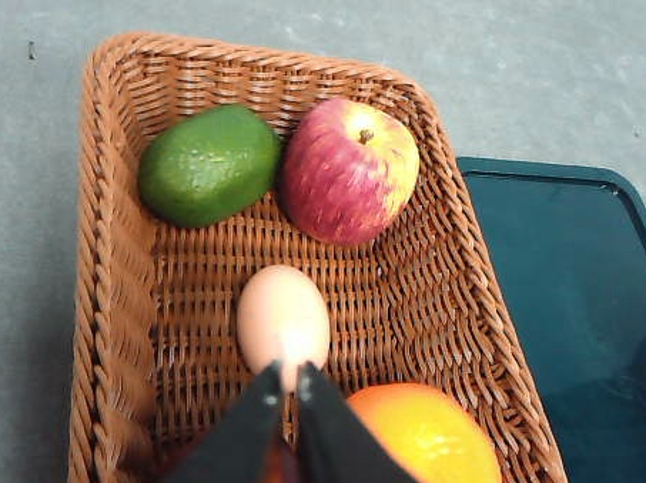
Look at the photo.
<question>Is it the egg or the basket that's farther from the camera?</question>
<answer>That would be the basket.</answer>
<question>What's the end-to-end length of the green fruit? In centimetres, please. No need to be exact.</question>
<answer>About 7 cm, I think.</answer>
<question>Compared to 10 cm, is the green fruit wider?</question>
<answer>No.</answer>
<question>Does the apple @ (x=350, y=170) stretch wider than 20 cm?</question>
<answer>No.</answer>
